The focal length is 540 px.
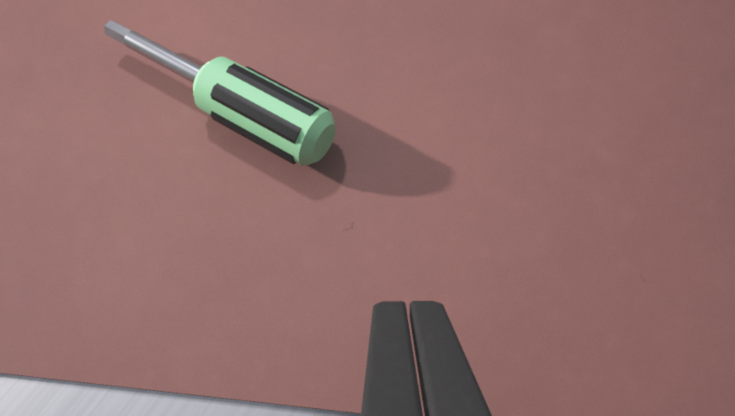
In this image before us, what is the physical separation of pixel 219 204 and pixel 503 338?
9.8cm

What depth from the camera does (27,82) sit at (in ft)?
0.65

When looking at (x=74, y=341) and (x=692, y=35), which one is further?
(x=692, y=35)

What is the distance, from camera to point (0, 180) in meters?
0.18

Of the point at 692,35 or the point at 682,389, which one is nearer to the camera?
the point at 682,389

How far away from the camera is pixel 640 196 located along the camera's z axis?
178mm

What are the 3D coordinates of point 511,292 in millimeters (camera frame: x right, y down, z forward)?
(44, 26, 164)

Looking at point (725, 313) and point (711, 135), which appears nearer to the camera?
point (725, 313)

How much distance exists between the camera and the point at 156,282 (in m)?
0.17

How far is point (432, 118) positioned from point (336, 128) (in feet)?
0.11

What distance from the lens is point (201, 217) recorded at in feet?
0.57

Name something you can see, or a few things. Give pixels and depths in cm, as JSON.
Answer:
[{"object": "screwdriver", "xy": [245, 100], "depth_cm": 17.0}]

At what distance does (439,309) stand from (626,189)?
0.10 meters

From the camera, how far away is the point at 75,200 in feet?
0.58

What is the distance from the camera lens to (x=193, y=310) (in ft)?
0.53

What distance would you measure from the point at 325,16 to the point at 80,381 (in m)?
0.15

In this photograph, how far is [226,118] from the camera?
0.577 ft

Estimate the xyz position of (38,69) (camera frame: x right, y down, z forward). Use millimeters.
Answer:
(-122, -51, 200)
